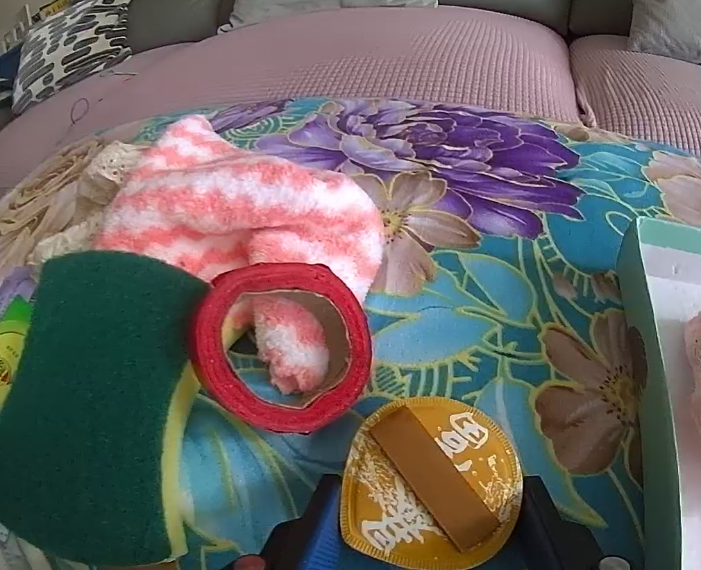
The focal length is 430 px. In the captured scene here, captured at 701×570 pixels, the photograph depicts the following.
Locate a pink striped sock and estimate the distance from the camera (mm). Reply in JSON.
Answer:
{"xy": [239, 216], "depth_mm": 156}

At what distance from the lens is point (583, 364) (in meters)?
0.134

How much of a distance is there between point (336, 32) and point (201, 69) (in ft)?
0.592

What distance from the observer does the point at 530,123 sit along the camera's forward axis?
26.3 centimetres

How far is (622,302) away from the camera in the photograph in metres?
0.147

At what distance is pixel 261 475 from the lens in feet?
0.410

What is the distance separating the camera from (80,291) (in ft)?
0.406

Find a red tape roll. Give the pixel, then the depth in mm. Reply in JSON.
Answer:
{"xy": [281, 348], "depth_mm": 143}

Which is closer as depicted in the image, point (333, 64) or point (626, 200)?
point (626, 200)

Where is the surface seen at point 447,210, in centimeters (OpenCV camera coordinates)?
(4.5, -3.7, 20.1)

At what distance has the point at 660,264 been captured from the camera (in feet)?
0.485

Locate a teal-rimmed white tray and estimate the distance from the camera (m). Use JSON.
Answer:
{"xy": [656, 369], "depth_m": 0.101}

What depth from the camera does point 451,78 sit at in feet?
1.165

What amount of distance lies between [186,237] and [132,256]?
0.033 m

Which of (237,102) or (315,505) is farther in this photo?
(237,102)

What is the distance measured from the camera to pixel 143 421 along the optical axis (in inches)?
4.27

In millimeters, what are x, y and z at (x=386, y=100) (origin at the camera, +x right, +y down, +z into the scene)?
(23, -148, 319)

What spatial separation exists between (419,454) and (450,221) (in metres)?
0.121

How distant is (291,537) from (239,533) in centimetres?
4.2

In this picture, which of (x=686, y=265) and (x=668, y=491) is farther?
(x=686, y=265)
